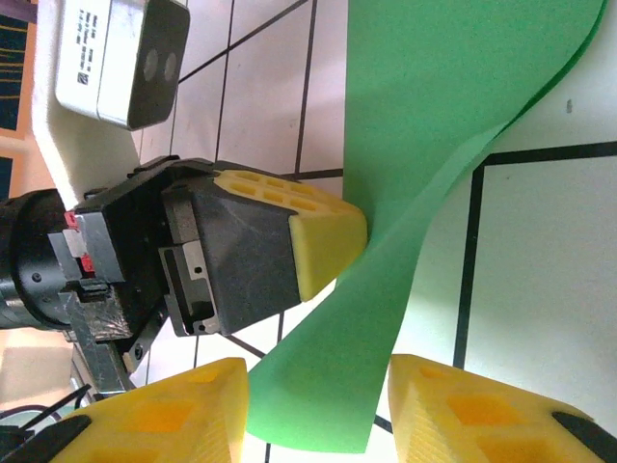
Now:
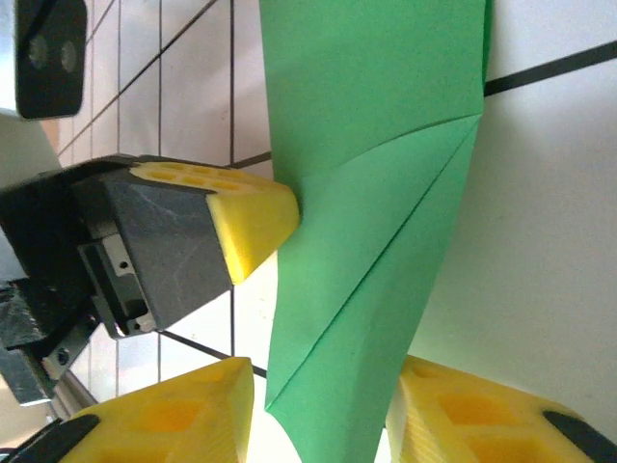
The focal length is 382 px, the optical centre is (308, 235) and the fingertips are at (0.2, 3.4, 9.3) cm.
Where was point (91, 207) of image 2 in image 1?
[176, 214]
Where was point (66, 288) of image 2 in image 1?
[147, 289]
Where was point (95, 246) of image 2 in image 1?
[173, 250]
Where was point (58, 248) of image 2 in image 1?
[146, 251]
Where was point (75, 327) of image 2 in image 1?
[148, 323]
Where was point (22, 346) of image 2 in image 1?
[110, 342]
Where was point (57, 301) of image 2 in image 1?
[140, 301]
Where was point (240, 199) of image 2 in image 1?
[319, 221]
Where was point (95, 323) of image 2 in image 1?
[163, 320]
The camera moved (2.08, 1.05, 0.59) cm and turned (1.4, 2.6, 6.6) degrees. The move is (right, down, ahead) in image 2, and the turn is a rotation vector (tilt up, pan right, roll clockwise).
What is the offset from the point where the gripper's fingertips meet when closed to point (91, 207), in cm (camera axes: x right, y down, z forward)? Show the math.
Same point in image 1: (176, 214)
Lens distortion: small
Corrected for the turn = (176, 214) rotated by (-1.4, -2.6, -6.6) degrees = (155, 240)
Shift in x = 155 − 91 = 64 px
Pixels from centre = 155 − 308 = -153 px
Depth = (focal length × move right − pixels from centre × move ahead) / shift = (382 × 2.08 − (-153) × 0.59) / 64 = (794.56 − (-90.27)) / 64 = 884.83 / 64 = 13.8 cm
Right of the camera = (x − centre x) × depth / focal length = (91 − 308) × 13.8 / 382 = -7.8 cm
Down from the camera = (y − centre y) × depth / focal length = (207 − 235) × 13.8 / 382 = -1.0 cm
From the fingertips = (right, down, depth) − fingertips = (-7.8, -1.0, 13.8) − (0.2, 3.4, 9.3) = (-8.0, -4.4, 4.5) cm
Between the fingers? no
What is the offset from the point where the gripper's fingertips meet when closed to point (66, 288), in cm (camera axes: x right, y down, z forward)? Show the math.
Same point in image 1: (147, 289)
Lens distortion: small
Corrected for the turn = (147, 289) rotated by (-1.4, -2.6, -6.6) degrees = (134, 319)
Shift in x = 134 − 66 = 68 px
Pixels from centre = 134 − 308 = -174 px
Depth = (focal length × move right − pixels from centre × move ahead) / shift = (382 × 2.08 − (-174) × 0.59) / 68 = (794.56 − (-102.66)) / 68 = 897.22 / 68 = 13.2 cm
Right of the camera ≈ -8.5 cm
Down from the camera ≈ 1.9 cm
From the fingertips = (right, down, depth) − fingertips = (-8.5, 1.9, 13.2) − (0.2, 3.4, 9.3) = (-8.7, -1.5, 3.9) cm
Between the fingers? no
